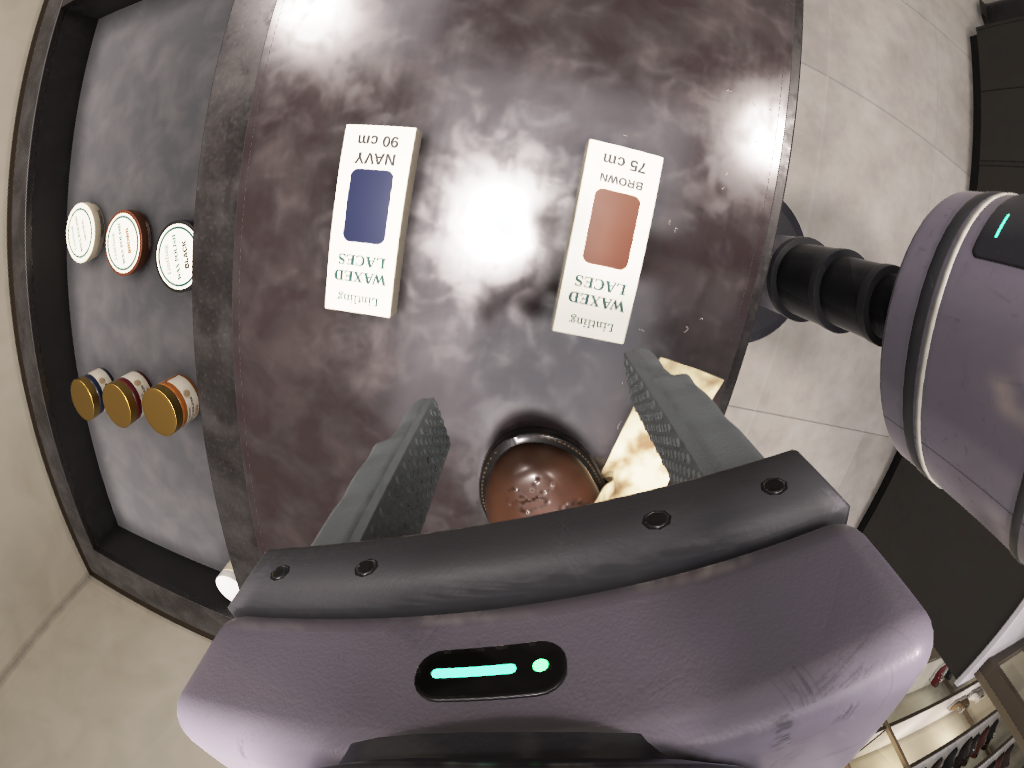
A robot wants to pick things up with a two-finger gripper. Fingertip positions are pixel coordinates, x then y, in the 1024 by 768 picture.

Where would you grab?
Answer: [[327, 215], [423, 225]]

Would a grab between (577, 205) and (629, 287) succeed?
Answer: No

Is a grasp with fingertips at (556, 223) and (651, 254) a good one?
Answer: Yes

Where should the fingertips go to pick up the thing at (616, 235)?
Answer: [[552, 231], [654, 253]]

